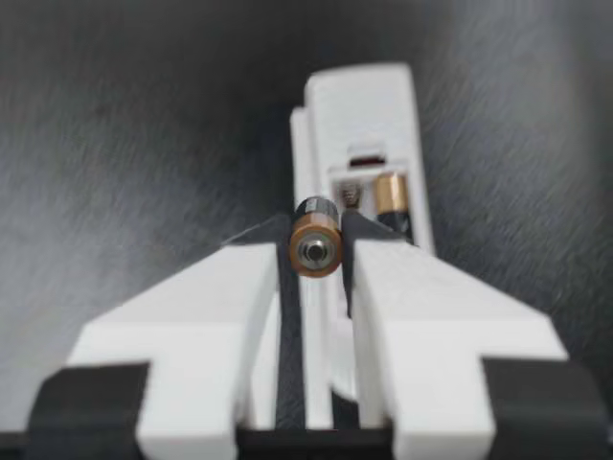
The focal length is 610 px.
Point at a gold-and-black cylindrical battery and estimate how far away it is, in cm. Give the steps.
Position in the image: (390, 184)
Endpoints: (376, 208), (408, 205)
Apparent size = √((408 - 376)² + (208 - 205)²) = 32 px
Real size ≈ 1.2 cm
Distance from the camera = focal length × real size / apparent size = 610 × 1.2 / 32 = 22.9 cm
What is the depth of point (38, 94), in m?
0.30
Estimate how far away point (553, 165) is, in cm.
26.6
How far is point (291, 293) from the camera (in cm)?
25.3
